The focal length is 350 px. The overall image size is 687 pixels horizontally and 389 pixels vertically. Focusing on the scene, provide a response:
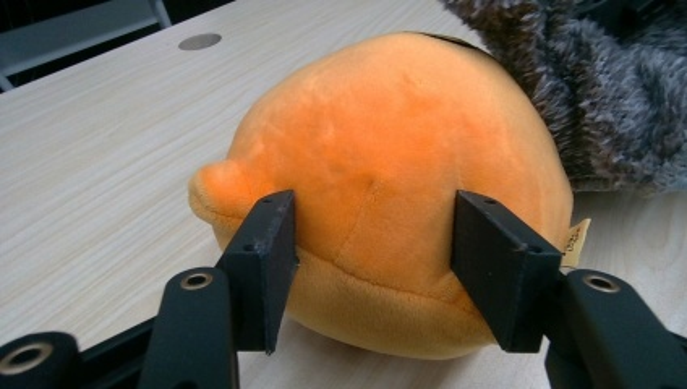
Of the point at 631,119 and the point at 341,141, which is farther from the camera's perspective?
the point at 631,119

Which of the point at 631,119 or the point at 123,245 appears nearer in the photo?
the point at 631,119

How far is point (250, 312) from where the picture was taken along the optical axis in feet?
0.229

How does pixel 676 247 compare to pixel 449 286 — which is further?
pixel 676 247

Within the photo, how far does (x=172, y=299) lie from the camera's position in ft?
0.199

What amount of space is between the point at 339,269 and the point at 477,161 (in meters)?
0.047

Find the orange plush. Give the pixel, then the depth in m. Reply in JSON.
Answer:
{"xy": [381, 146], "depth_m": 0.094}

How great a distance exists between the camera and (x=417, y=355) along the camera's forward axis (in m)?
0.101

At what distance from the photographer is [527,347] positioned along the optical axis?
74 mm

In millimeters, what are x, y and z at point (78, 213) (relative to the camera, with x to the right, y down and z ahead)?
(-168, 12, 222)

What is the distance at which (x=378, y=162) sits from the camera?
9.3 centimetres

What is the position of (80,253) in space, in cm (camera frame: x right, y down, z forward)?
(-14.9, 3.3, 19.8)

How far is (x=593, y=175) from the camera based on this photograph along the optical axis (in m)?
0.145

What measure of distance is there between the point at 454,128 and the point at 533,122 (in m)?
0.035

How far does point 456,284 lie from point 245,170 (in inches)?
2.68

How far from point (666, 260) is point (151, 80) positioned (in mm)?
416

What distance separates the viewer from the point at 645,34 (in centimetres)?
13.3

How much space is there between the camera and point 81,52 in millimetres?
1676
